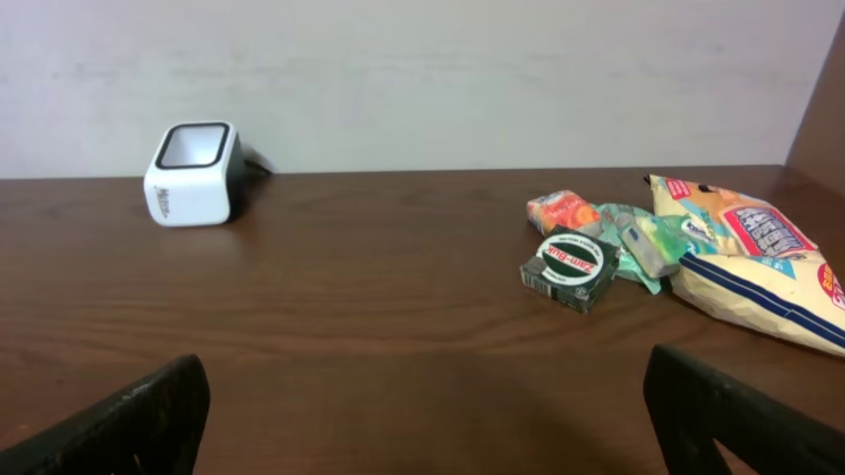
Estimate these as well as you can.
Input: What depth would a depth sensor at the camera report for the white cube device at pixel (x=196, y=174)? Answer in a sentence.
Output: I'd say 465 mm.
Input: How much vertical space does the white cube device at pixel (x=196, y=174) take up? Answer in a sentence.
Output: It's 86 mm tall.
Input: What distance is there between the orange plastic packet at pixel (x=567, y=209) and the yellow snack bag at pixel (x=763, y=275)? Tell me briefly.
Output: Just about 173 mm.
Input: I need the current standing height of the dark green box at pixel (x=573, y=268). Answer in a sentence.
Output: It's 38 mm tall.
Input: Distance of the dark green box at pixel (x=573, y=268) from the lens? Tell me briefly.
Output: Maybe 365 mm.
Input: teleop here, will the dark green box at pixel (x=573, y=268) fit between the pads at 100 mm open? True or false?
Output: True
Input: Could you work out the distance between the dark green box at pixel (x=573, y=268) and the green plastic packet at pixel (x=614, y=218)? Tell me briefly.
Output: Roughly 106 mm in a straight line.
